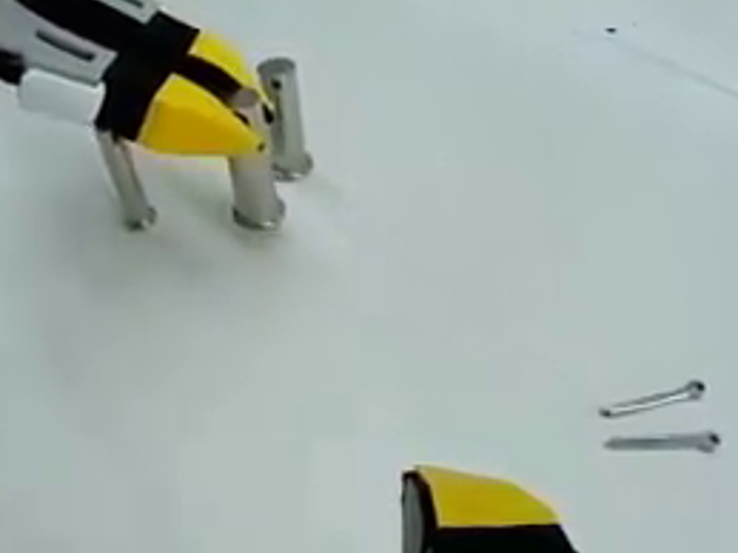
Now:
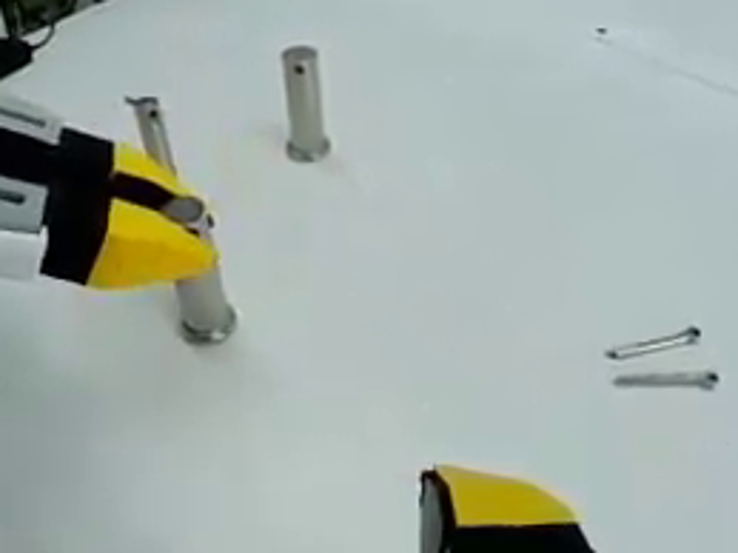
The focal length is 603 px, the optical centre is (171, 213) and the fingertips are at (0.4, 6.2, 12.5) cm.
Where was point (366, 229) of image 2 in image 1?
[347, 257]
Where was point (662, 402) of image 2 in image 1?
[659, 462]
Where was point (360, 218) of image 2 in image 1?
[345, 235]
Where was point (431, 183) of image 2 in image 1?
[421, 204]
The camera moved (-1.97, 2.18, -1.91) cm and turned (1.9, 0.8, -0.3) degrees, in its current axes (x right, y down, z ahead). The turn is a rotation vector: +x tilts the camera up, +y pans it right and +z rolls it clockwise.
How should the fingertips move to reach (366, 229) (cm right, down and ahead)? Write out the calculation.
In image 1: (347, 257)
Lens distortion: small
With the camera's turn undone = (347, 257) rotated by (-1.9, -0.8, 0.3) degrees = (338, 278)
Disparity in y = 278 − 229 = 49 px
Pixels from centre = 278 − 213 = 65 px
Depth = (focal length × move down − pixels from centre × move ahead) ÷ disparity = (603 × 2.18 − 65 × (-1.91)) ÷ 49 = (1314.54 − (-124.15)) ÷ 49 = 1438.69 ÷ 49 = 29.4 cm
Right of the camera ≈ 9.8 cm
Down from the camera ≈ 0.8 cm
Offset = (right, down, depth) − fingertips = (9.8, 0.8, 29.4) − (0.4, 6.2, 12.5) = (9.4, -5.4, 16.9) cm
If I closed now, would that point be between the fingertips? no
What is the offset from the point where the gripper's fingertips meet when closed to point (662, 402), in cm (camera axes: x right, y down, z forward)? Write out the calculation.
In image 1: (659, 462)
Lens distortion: too large to triangulate
Estimated depth ≈ 17.1 cm
Right of the camera ≈ 19.5 cm
Down from the camera ≈ 7.5 cm
Offset = (right, down, depth) − fingertips = (19.5, 7.5, 17.1) − (0.4, 6.2, 12.5) = (19.1, 1.3, 4.6) cm
If I closed now, would that point be between the fingertips? no
